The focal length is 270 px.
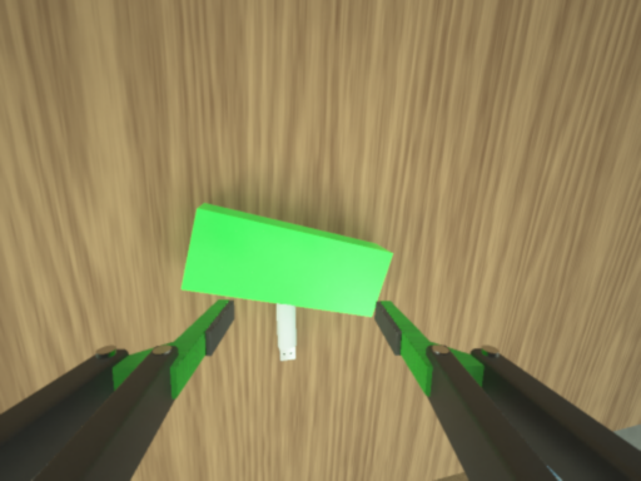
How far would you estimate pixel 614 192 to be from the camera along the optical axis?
273 mm

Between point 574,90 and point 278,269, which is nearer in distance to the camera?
point 278,269

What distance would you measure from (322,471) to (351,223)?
24.7 centimetres

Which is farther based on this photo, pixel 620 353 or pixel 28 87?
pixel 620 353

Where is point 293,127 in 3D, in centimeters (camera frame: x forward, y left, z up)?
(18.3, 1.8, 7.6)

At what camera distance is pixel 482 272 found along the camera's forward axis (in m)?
0.256

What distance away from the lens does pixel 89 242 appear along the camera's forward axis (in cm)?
17.0

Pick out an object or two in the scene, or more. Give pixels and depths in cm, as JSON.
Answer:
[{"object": "block", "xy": [282, 263], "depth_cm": 17.6}, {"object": "USB stick", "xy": [286, 331], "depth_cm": 20.8}]

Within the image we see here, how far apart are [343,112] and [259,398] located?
236mm

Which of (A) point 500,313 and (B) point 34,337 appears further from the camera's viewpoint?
(A) point 500,313

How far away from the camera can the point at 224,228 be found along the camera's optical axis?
0.530 feet

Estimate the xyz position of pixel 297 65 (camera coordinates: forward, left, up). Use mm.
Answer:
(175, 15, 112)

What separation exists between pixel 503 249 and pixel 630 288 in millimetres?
205

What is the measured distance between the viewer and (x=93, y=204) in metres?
0.166

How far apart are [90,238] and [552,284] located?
0.405 meters

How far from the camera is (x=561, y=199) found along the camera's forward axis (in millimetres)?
258

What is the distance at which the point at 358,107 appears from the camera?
19.1 centimetres

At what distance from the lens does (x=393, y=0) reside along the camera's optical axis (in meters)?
0.180
